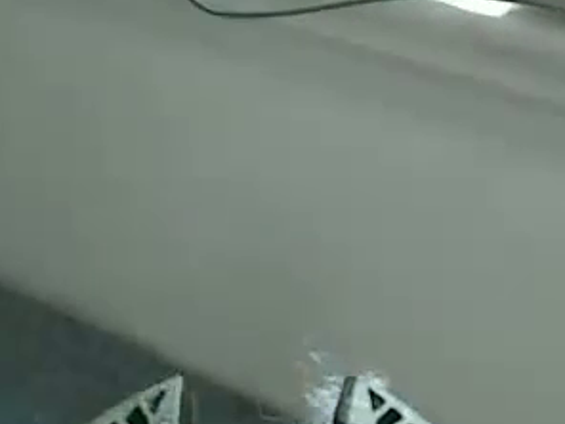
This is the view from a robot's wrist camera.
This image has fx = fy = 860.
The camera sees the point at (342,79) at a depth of 419 millimeters.
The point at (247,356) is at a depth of 523 millimeters.
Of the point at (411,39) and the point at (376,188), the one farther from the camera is the point at (376,188).
